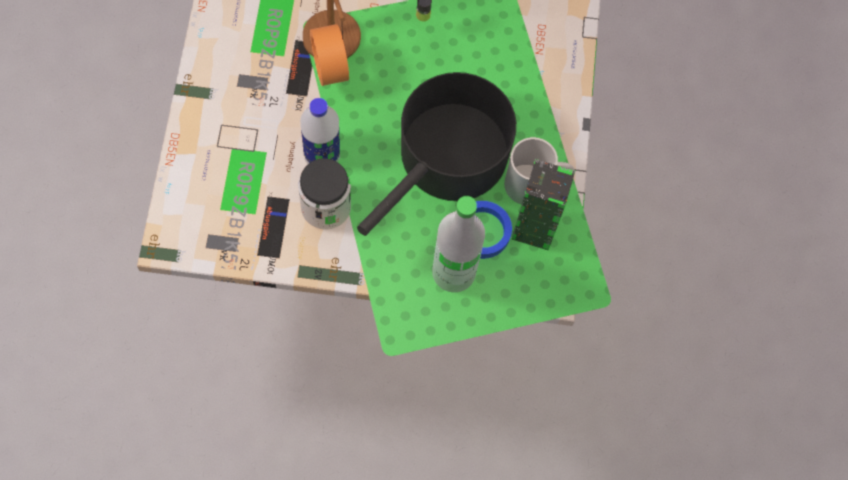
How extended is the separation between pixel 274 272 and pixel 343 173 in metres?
0.22

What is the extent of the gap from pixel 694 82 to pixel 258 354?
123.8cm

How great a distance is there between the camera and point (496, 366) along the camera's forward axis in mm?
2859

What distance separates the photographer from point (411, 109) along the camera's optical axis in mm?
2284

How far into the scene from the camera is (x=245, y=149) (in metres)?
2.31

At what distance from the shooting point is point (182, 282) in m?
2.90

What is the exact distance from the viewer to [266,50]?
2385mm

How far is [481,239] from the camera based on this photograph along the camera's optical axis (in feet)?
6.75

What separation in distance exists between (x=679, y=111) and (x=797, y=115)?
0.29 m

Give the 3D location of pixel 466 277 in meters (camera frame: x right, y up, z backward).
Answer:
(0.071, -0.063, -2.168)

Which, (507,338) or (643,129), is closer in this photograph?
(507,338)

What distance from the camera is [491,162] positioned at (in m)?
2.32

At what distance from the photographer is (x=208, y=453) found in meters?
2.76

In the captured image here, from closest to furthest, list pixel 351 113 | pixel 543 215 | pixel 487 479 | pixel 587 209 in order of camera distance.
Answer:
pixel 543 215, pixel 351 113, pixel 487 479, pixel 587 209

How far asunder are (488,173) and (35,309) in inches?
47.26

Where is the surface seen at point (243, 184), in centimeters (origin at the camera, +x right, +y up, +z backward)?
(-32.0, 9.8, -228.7)

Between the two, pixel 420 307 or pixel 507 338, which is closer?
pixel 420 307
